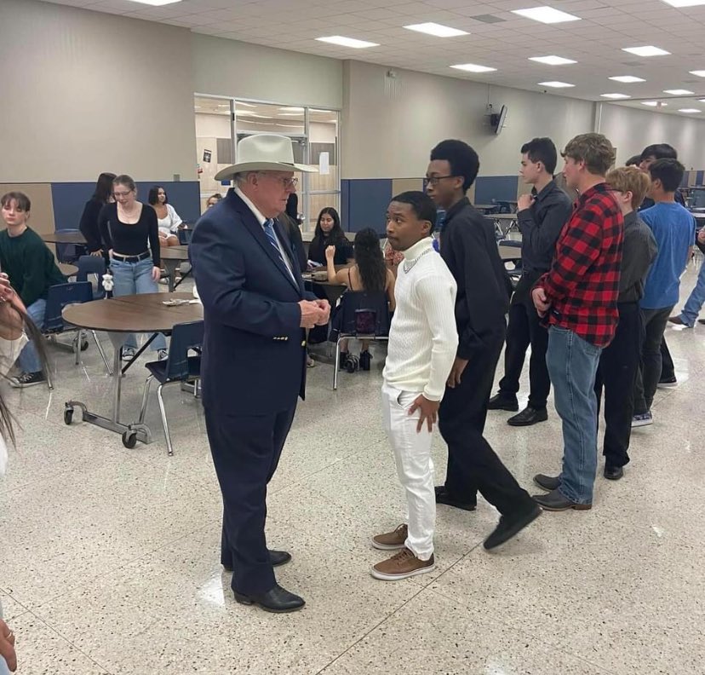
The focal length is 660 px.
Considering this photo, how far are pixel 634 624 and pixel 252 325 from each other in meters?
1.68

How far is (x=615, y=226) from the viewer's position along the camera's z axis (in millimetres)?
2738

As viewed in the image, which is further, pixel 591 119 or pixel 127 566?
pixel 591 119

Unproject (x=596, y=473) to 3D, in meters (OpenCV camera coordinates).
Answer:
(1.27, 0.71, 3.42)

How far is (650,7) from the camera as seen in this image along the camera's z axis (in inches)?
336

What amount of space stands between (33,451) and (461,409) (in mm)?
2485

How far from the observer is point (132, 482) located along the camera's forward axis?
10.9ft

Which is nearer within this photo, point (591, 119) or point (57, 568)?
point (57, 568)

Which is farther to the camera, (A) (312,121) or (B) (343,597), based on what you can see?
(A) (312,121)

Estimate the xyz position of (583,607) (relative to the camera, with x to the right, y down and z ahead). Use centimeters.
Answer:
(84, 98, 238)

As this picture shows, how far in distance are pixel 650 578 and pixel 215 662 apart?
1670 mm

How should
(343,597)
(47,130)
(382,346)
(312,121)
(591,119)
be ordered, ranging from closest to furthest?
(343,597)
(382,346)
(47,130)
(312,121)
(591,119)

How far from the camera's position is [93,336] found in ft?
19.3

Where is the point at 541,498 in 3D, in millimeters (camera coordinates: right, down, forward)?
(890, 754, 3084)

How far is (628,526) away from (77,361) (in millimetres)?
4255

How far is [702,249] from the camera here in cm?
665

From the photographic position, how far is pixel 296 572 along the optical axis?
2588mm

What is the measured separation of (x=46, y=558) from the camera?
266 cm

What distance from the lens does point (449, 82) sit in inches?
580

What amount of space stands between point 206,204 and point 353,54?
3871 millimetres

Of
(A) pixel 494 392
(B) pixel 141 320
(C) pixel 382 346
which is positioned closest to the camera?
(B) pixel 141 320

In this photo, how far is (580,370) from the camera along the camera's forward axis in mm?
2854

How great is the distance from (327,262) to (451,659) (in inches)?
153
